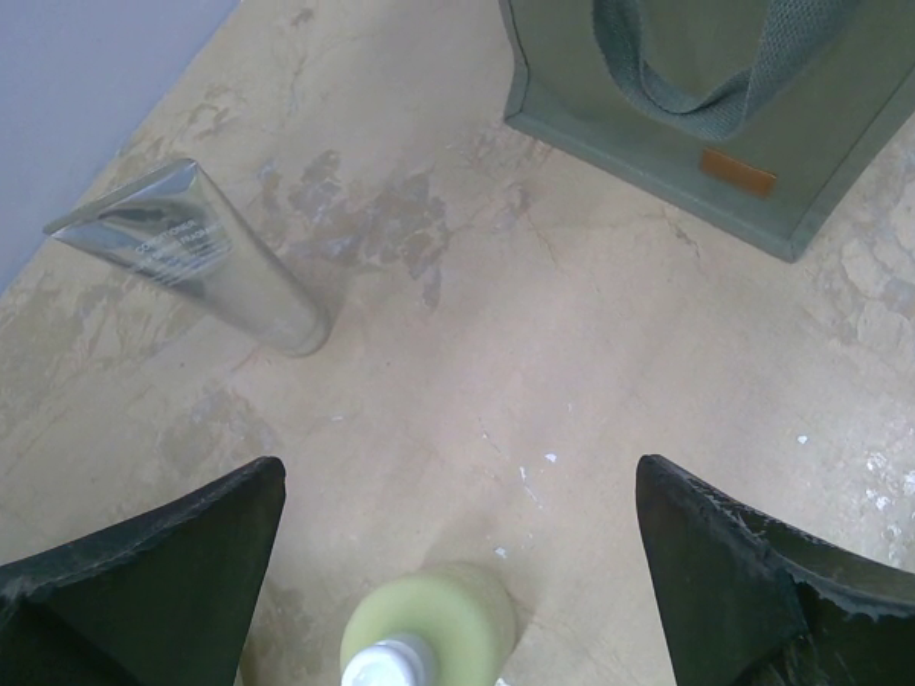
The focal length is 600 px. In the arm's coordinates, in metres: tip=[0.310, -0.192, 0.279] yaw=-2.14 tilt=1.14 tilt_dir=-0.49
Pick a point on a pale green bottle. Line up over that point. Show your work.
Pale green bottle: pixel (430, 631)
Going straight down, the gripper lands at: (540, 523)
Offset right in the image: about -0.042 m
Offset up in the image: about -0.054 m
Image right, in the arm's axes = (cos(yaw), sin(yaw)) = (cos(-2.14), sin(-2.14)) = (-0.539, -0.842)
Image up, in the arm's axes = (-sin(yaw), cos(yaw)) = (0.842, -0.539)
Move = offset right * image right + offset up * image up = -0.042 * (-0.539, -0.842) + (-0.054) * (0.842, -0.539) = (-0.023, 0.064) m
Goal = tip + move = (0.310, -0.192) + (-0.023, 0.064) = (0.287, -0.128) m
Distance to move = sqrt((-0.023)^2 + 0.064^2) = 0.068 m
Lined up before moving (within 0.02 m)? 0.068 >= 0.02, so no
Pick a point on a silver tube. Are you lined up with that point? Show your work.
Silver tube: pixel (209, 266)
Going straight down, the gripper lands at: (540, 523)
Offset right in the image: about -0.166 m
Offset up in the image: about 0.131 m
Image right, in the arm's axes = (cos(yaw), sin(yaw)) = (cos(-2.14), sin(-2.14)) = (-0.539, -0.842)
Image up, in the arm's axes = (-sin(yaw), cos(yaw)) = (0.842, -0.539)
Move = offset right * image right + offset up * image up = -0.166 * (-0.539, -0.842) + 0.131 * (0.842, -0.539) = (0.200, 0.069) m
Goal = tip + move = (0.310, -0.192) + (0.200, 0.069) = (0.510, -0.123) m
Distance to move = sqrt(0.200^2 + 0.069^2) = 0.212 m
Lined up (within 0.02 m)? 0.212 >= 0.02, so no
